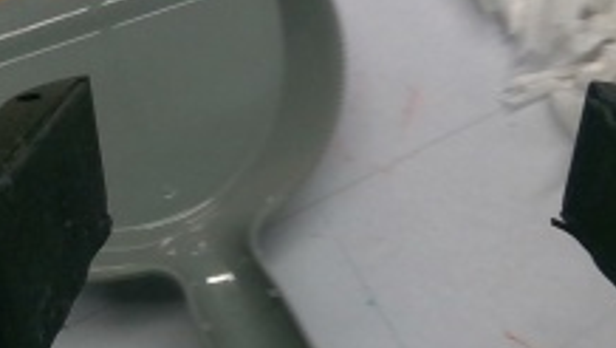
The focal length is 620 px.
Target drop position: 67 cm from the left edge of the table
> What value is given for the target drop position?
The target drop position is 67 cm from the left edge of the table.
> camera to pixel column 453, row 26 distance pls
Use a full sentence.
From the viewpoint of this photo, pixel column 453, row 26 is 0.276 meters away.
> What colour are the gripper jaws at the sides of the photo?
Black or very dark
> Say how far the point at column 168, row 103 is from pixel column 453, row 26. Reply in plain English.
Straight-line distance, the point at column 168, row 103 to pixel column 453, row 26: 0.131 meters.
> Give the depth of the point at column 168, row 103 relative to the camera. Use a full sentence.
The camera sees the point at column 168, row 103 at a depth of 0.237 meters.
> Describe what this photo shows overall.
A smooth, shallow grey-green item with a rounded rim and a narrow handle-like part lies on a pale surface marked with thin lines. Dark gripper jaws stick in from the left and right edges. Something white and crumpled is in the top right corner.
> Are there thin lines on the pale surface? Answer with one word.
Yes
